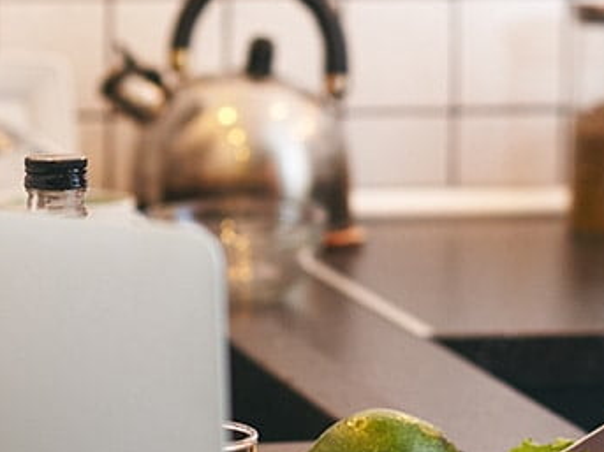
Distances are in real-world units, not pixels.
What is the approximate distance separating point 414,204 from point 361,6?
0.24 metres

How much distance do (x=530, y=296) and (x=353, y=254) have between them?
0.30 meters

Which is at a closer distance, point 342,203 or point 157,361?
point 157,361

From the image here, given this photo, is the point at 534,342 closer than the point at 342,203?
Yes

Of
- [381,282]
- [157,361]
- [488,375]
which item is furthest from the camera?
[381,282]

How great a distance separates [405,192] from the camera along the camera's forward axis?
2599 millimetres

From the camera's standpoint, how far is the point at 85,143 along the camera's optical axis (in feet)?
8.36

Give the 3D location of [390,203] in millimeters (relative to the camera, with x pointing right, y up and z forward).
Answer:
(101, 26, 2589)

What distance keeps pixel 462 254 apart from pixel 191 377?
1.71 m

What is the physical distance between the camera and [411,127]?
2.59 meters

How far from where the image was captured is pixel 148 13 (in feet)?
8.31

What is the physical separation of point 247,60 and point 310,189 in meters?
0.15

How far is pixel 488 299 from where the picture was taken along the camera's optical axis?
6.87 feet

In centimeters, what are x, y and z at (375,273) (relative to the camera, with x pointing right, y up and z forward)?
(7, -5, 224)

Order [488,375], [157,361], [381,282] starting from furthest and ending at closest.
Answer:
[381,282] → [488,375] → [157,361]

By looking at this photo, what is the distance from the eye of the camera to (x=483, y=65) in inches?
102

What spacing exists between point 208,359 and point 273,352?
3.83 ft

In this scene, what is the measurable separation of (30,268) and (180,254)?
0.20ft

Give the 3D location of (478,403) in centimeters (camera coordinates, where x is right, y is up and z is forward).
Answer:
(12, -12, 153)

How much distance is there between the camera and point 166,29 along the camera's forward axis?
2.54 m

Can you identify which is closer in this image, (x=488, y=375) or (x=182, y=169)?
(x=488, y=375)

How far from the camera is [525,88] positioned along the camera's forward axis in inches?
102

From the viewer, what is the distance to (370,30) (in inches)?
101
